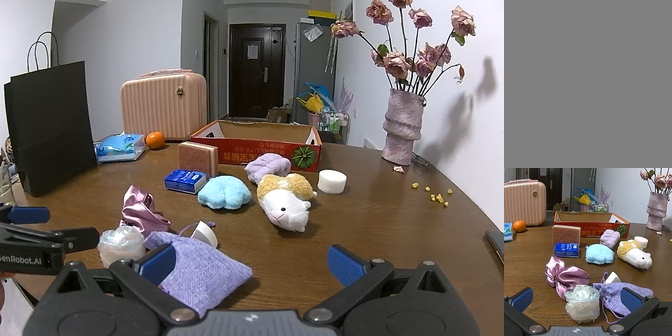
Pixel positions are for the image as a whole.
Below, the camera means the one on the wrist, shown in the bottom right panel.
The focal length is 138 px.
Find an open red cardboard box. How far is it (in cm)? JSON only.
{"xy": [591, 223], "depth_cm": 54.7}
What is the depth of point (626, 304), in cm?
12.3
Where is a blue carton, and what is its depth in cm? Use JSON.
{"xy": [567, 250], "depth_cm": 41.9}
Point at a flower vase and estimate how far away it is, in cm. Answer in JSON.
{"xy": [656, 210], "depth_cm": 70.6}
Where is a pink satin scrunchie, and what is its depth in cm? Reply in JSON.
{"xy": [565, 275], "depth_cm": 27.1}
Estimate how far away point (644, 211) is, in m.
1.213
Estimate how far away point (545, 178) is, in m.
4.184
